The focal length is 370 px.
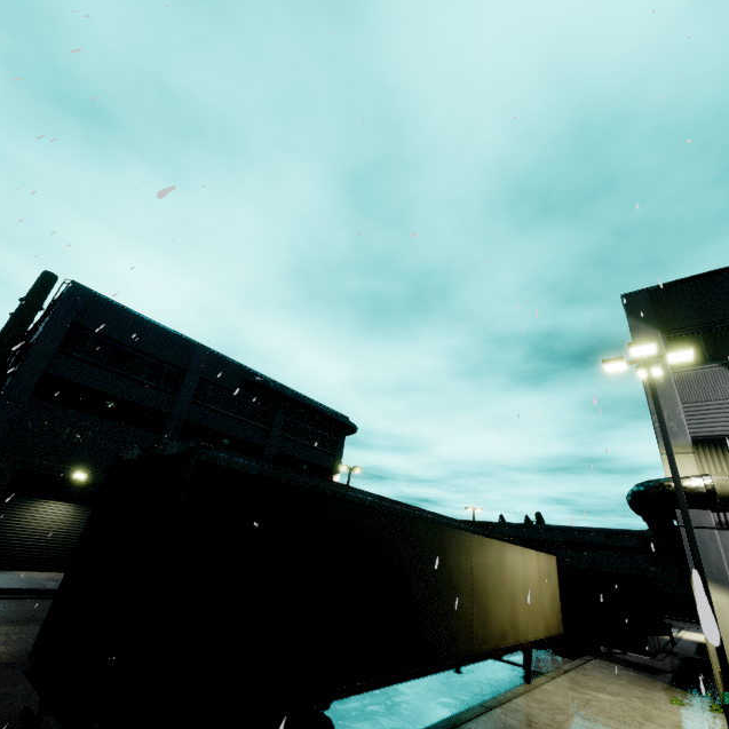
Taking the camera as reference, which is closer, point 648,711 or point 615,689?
point 648,711

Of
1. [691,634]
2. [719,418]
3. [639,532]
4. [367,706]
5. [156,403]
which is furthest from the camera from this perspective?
[639,532]

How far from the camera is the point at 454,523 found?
8754mm

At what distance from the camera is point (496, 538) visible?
1037 cm

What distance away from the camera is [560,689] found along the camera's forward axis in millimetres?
10588

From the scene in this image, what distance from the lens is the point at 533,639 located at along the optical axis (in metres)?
11.0

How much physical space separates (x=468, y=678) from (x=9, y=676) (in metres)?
11.7

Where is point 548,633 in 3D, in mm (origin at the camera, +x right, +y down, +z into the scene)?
(6061, 8881, 12073)

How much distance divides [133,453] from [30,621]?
1065 cm

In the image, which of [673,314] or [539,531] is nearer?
[673,314]

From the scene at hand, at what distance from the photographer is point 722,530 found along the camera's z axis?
12.1 meters

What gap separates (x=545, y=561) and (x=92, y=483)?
76.8 feet

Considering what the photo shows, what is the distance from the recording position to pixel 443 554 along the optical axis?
8112mm

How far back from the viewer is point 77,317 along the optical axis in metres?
21.6

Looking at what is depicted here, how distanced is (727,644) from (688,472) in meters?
5.08

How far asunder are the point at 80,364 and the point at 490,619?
23.9m

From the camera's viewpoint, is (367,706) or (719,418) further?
(719,418)

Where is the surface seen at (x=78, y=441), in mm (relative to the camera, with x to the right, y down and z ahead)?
(-16030, 4331, 20463)

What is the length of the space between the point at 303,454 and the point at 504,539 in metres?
24.1

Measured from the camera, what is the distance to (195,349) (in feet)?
87.5

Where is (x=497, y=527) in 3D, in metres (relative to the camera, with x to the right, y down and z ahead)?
(25.10, 30.92, 69.42)

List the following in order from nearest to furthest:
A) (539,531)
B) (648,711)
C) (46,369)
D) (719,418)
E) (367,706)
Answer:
(367,706) → (648,711) → (719,418) → (46,369) → (539,531)

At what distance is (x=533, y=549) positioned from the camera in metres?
12.6
